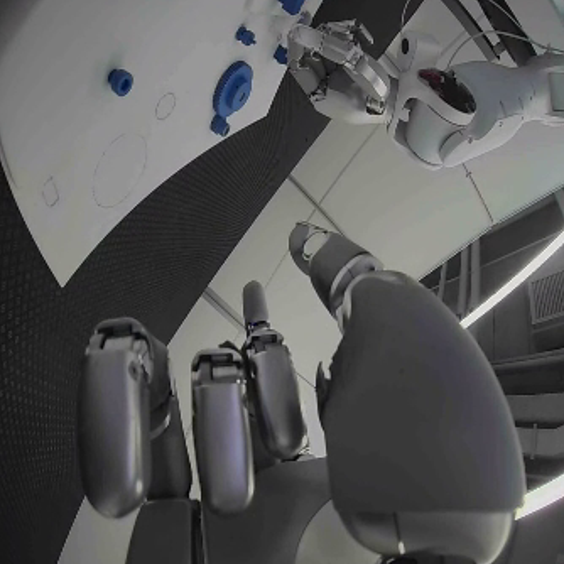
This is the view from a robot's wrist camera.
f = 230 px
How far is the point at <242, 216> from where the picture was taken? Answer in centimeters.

79.3cm

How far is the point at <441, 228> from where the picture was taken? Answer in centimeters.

129.3cm

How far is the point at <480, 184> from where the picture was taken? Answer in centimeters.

110.0cm

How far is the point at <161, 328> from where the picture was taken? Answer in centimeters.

58.8cm

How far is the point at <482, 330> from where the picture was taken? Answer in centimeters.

195.8cm

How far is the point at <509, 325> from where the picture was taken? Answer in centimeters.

175.3cm

